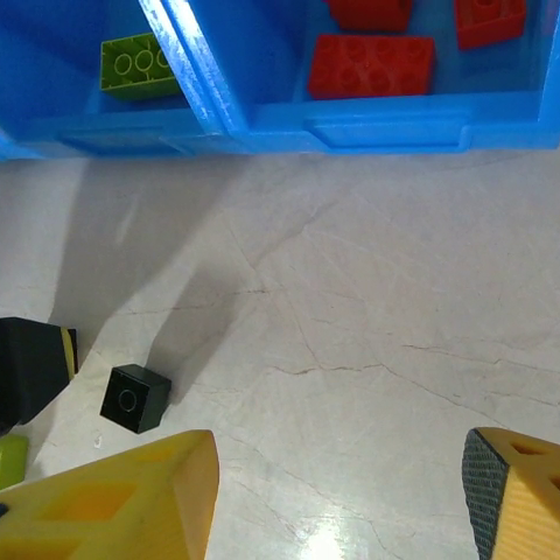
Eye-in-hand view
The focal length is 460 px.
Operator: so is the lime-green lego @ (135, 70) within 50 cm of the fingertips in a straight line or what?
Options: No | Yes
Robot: Yes
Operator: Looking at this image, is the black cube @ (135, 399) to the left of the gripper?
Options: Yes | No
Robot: Yes
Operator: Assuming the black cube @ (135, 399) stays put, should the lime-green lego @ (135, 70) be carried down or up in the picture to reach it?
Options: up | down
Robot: down
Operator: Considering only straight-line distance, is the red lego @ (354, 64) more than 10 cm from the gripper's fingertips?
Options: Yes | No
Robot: Yes
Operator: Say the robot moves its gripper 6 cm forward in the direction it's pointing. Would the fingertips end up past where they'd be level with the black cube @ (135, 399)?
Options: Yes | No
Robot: No
